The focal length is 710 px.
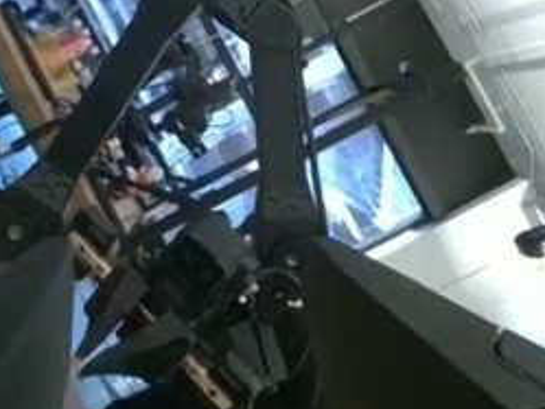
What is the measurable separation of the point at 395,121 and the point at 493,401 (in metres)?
4.833

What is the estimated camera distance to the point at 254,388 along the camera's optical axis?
0.509 metres

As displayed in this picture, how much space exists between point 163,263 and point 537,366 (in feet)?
1.520

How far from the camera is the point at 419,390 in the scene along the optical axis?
79 millimetres

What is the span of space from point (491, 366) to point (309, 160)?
53.6 centimetres

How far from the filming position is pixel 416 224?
485.0 centimetres

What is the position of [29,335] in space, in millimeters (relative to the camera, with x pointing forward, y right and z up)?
(72, -25, -14)

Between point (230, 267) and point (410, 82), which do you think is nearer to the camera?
point (230, 267)

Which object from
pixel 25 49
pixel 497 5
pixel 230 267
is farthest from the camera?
pixel 497 5

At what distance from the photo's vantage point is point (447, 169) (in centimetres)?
489.6

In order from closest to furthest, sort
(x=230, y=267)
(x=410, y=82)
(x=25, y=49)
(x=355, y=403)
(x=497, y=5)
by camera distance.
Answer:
(x=355, y=403)
(x=230, y=267)
(x=25, y=49)
(x=497, y=5)
(x=410, y=82)

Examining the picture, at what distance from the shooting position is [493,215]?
15.736ft

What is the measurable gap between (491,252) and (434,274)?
1.247 ft

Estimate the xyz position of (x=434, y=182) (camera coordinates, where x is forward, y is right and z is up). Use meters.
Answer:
(4.881, 1.019, 0.157)

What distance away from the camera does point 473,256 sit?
15.506 ft

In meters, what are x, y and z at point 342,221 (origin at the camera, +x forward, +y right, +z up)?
(4.747, 0.423, -0.101)

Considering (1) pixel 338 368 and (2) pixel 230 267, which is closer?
(1) pixel 338 368

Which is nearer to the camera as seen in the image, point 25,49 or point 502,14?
point 25,49

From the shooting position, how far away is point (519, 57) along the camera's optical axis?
4488 millimetres

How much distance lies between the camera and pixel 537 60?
435.3cm

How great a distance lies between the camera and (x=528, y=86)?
14.874ft

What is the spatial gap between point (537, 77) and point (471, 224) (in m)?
0.978

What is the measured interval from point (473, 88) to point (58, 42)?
11.201 ft
